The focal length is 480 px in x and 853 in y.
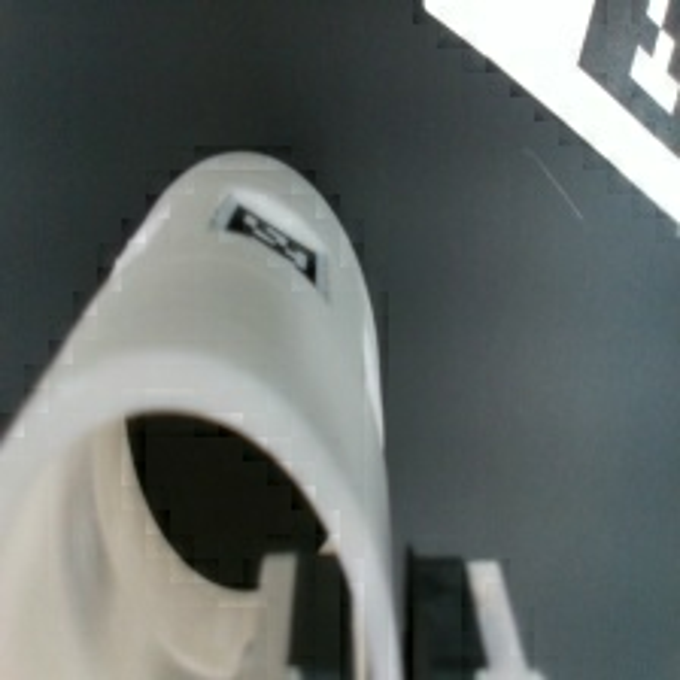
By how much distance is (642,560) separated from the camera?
0.600 ft

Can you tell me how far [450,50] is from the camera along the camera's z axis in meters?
0.16

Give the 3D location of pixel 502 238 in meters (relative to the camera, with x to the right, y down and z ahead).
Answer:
(0.054, -0.019, 0.165)

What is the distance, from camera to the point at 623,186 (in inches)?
6.56

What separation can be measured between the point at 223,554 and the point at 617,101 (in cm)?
16.1

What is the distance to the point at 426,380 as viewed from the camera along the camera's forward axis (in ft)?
0.55

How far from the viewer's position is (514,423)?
0.17 m

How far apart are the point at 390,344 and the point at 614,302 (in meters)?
0.08

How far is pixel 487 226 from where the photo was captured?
16.4 cm

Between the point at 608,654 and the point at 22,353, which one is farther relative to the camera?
the point at 608,654

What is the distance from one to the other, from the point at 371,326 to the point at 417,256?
0.069ft

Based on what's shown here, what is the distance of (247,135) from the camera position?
0.504ft

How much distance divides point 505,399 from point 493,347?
0.039ft

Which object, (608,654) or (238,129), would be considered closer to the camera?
(238,129)

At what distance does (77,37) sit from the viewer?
0.478 feet

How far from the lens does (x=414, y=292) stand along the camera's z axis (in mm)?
164

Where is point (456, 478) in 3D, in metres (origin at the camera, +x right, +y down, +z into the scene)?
(0.040, 0.029, 0.172)

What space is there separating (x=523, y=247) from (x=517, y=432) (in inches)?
1.47

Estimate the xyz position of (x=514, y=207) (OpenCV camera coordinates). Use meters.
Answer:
(0.058, -0.024, 0.164)

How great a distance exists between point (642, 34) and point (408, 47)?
0.08 m

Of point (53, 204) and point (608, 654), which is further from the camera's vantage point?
point (608, 654)
